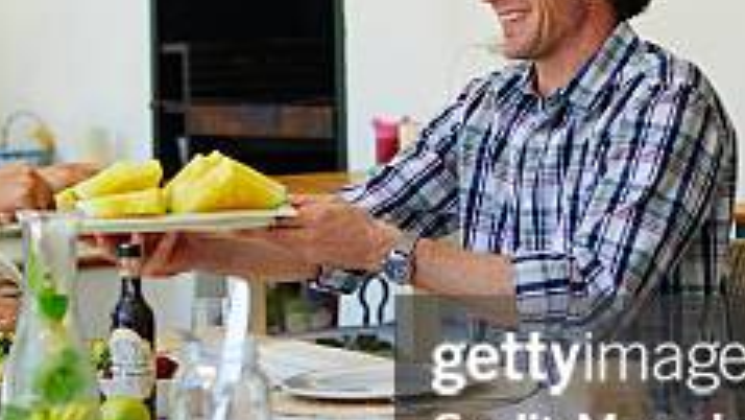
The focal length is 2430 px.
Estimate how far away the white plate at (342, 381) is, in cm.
301.6
